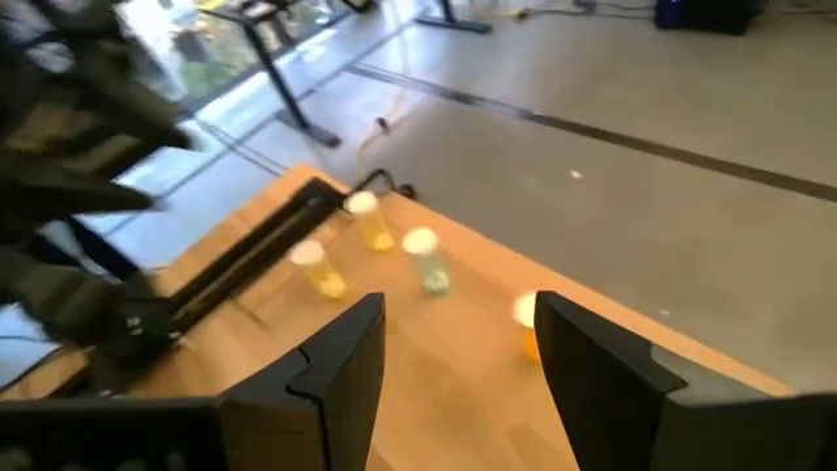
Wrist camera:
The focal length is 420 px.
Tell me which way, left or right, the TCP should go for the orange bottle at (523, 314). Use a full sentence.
With respect to the fingers, the orange bottle at (523, 314) is located on the right.
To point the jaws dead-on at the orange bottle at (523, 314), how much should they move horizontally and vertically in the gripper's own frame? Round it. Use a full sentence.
To line the gripper up with the orange bottle at (523, 314) in its own frame, it should move 5 centimetres to the right and 9 centimetres down.
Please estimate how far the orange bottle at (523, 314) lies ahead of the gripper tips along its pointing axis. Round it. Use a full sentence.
Along where the gripper points, the separation between its tips and the orange bottle at (523, 314) is 14 centimetres.
